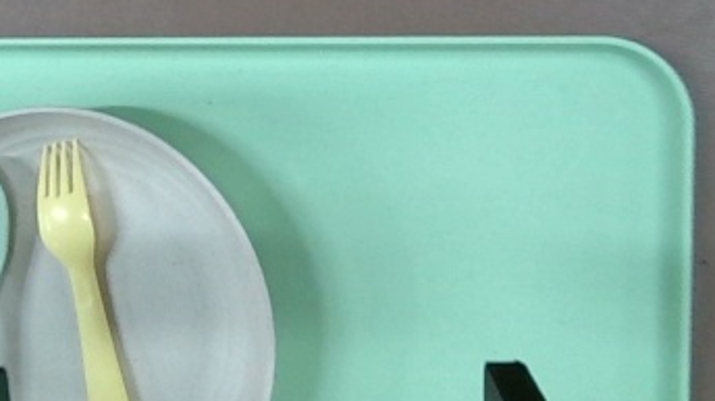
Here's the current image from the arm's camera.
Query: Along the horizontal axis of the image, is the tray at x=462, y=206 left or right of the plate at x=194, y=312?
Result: Right
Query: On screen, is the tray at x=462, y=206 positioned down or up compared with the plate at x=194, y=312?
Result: Up
